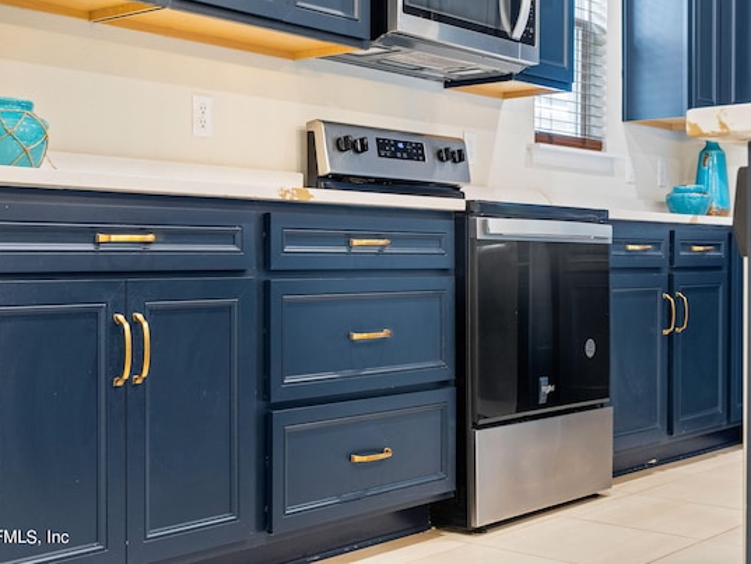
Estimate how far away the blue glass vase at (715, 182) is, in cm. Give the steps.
Endpoints: (708, 140), (715, 215)
Physical size ≈ 34.4 cm
Size in pixels = sqrt((715 - 708)^2 + (215 - 140)^2) = 75 px
Focal length ≈ 1080 px
Depth = focal length * physical size / size in pixels = 1080 * 34.4 / 75 = 495.4 cm
